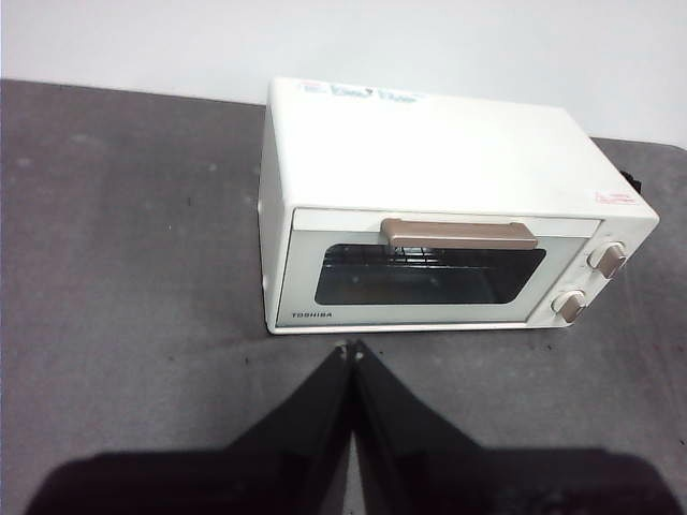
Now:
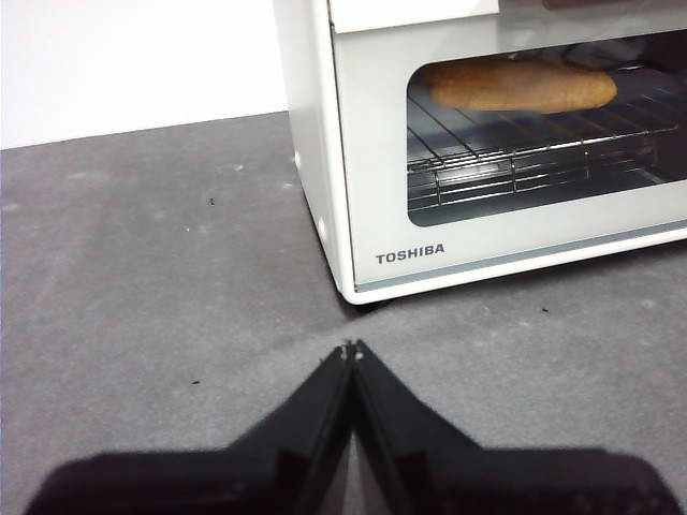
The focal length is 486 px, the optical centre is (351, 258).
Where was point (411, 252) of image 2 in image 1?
[312, 314]
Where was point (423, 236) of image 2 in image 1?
[320, 308]
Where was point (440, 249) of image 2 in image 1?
[329, 315]
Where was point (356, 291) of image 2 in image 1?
[276, 327]
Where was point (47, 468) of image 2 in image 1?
[82, 397]
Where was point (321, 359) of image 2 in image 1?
[247, 359]
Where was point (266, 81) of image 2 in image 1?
[248, 77]
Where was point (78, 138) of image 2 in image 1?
[74, 85]
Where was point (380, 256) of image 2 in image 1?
[294, 314]
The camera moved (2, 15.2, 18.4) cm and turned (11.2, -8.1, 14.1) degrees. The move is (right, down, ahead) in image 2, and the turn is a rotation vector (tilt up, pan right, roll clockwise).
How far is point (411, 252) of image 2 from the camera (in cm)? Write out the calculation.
Same point in image 1: (312, 314)
Lens distortion: small
Corrected for the turn = (312, 314) rotated by (-11.2, 8.1, -14.1) degrees = (408, 413)
Parallax in y = 413 - 252 = 161 px
Pixels from centre = 413 - 258 = 155 px
Depth = (focal length * move down - pixels from centre * move ahead) / parallax = (486 * 15.2 - 155 * 18.4) / 161 = (7387.2 - 2852) / 161 = 4535.2 / 161 = 28.2 cm
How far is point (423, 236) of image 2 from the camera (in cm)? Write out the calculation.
Same point in image 1: (320, 308)
Lens distortion: small
Corrected for the turn = (320, 308) rotated by (-11.2, 8.1, -14.1) degrees = (414, 405)
Parallax in y = 405 - 236 = 169 px
Pixels from centre = 405 - 258 = 147 px
Depth = (focal length * move down - pixels from centre * move ahead) / parallax = (486 * 15.2 - 147 * 18.4) / 169 = (7387.2 - 2704.8) / 169 = 4682.4 / 169 = 27.7 cm
